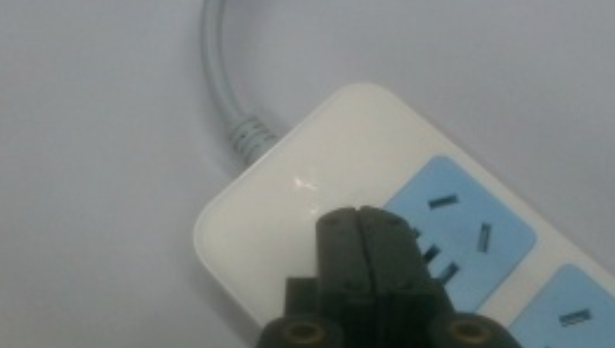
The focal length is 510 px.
what depth is the white power strip near <321, 185> at
13.5 cm
what depth is pixel <562, 279> at
12.3 cm
what depth is pixel <314, 134> at
14.2 cm
